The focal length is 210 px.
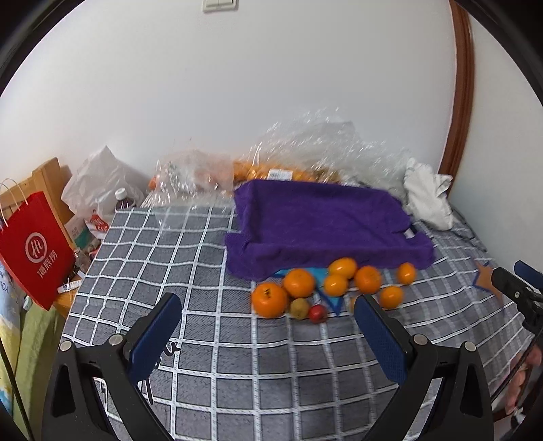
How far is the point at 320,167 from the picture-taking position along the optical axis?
0.510 m

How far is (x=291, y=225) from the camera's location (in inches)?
14.65

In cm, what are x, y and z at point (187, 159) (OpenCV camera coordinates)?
(-17.9, -16.7, 41.7)

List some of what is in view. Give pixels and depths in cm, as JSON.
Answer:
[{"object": "purple towel", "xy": [322, 224], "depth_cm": 37.9}, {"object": "bed", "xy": [190, 258], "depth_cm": 29.8}]

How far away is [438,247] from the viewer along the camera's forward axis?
333mm

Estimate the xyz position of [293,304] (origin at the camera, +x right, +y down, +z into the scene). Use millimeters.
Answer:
(30, 81, 236)

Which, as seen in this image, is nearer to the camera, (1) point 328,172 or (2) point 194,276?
(2) point 194,276

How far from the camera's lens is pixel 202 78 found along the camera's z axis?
40.5 cm

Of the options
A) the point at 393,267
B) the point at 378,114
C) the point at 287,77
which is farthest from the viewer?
the point at 378,114

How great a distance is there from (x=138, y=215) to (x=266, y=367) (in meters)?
0.356

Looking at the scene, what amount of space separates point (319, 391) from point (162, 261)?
27.7 centimetres

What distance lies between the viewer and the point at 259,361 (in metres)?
0.191

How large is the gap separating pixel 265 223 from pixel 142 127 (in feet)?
1.552

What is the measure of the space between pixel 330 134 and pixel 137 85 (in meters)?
0.562

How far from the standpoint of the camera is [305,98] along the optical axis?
45.7cm

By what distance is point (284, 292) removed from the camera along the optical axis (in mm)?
236

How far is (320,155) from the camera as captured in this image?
1.675ft

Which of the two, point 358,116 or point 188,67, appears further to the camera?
point 358,116
